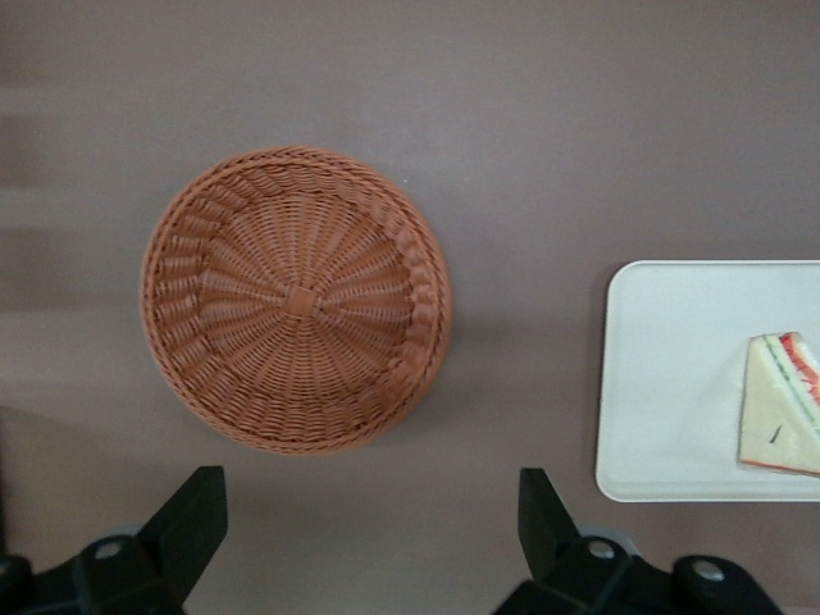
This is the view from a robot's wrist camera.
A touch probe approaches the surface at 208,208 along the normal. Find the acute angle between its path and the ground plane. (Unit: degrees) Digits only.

28

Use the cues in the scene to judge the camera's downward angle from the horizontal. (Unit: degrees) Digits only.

81

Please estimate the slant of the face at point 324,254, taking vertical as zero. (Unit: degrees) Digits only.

85

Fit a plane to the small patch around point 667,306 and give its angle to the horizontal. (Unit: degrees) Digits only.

0

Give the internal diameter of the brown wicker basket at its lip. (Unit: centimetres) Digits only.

27

